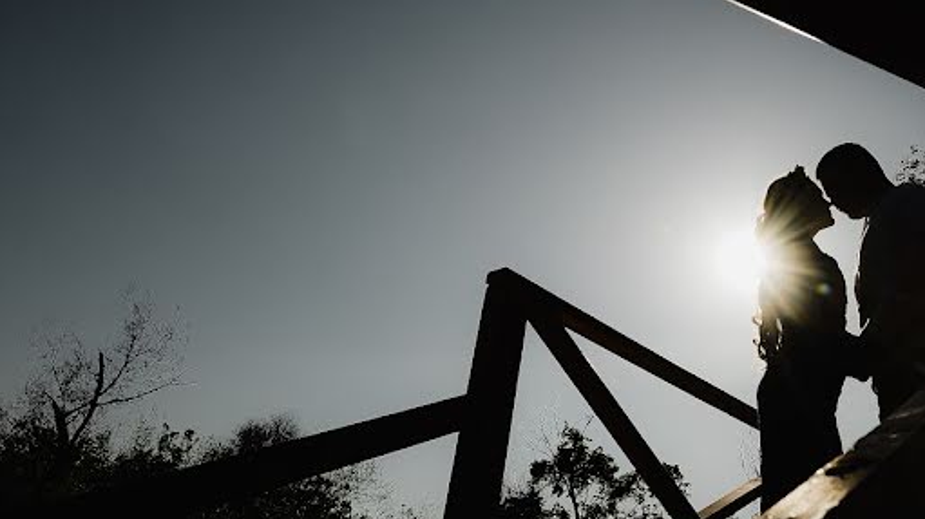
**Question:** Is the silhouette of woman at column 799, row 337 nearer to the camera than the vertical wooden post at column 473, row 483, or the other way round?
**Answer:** the vertical wooden post

